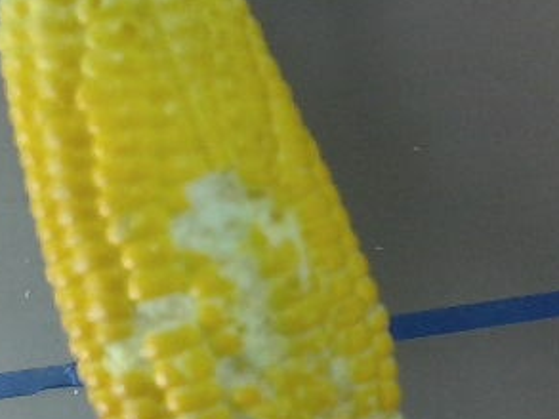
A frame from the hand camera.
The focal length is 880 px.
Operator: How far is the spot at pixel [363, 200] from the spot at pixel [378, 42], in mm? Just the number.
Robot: 55
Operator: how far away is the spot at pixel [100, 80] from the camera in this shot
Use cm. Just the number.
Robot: 12.9
